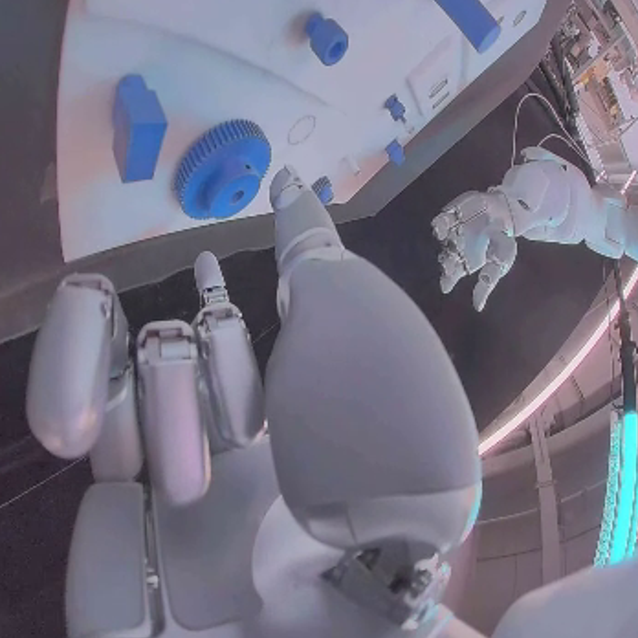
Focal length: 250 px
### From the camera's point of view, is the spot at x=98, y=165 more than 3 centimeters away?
yes

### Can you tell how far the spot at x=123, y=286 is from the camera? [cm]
16.7 centimeters

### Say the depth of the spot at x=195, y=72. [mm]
69 millimeters

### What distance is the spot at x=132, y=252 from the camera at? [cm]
13.9 centimeters

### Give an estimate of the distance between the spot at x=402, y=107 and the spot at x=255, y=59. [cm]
16.9 centimeters

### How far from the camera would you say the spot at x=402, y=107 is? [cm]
18.6 centimeters

